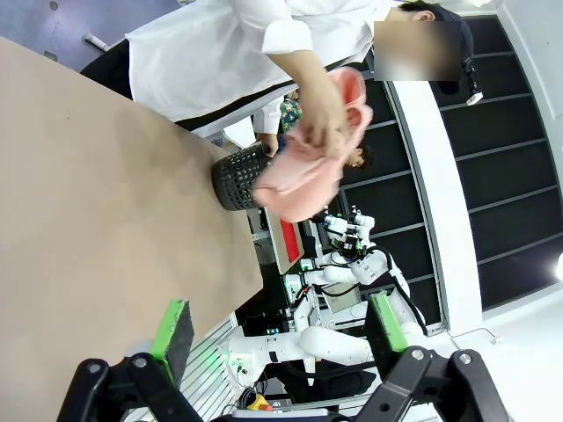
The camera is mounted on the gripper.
Question: What's the spatial distance between the person at (221, 45) and the bare brown bench at (89, 221) in inches? Format: JSON
Answer: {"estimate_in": 19.7}

Question: Okay, the spot at pixel (497, 209) versus the bare brown bench at (89, 221): which one's closer to the camera? Format: JSON
Answer: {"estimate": "bare brown bench at (89, 221)"}

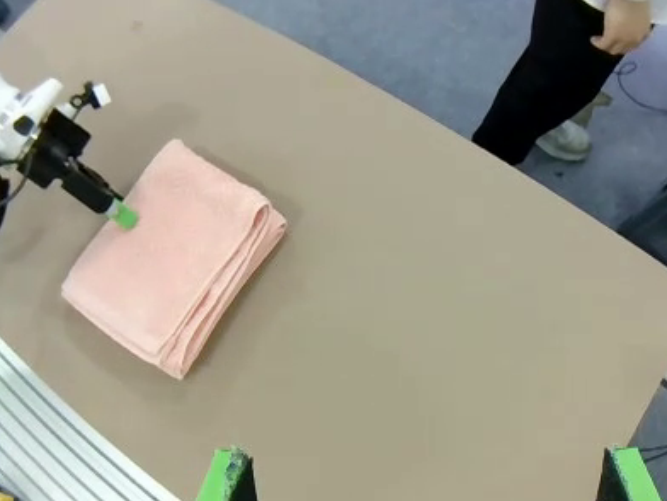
Question: What's the spatial distance between the towel at (177, 253) and the spot at pixel (206, 48) in inches? Format: JSON
Answer: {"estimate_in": 14.0}

Question: Okay, the towel at (177, 253) versus the spot at pixel (666, 140): which one's closer to the camera? Format: JSON
Answer: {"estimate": "towel at (177, 253)"}

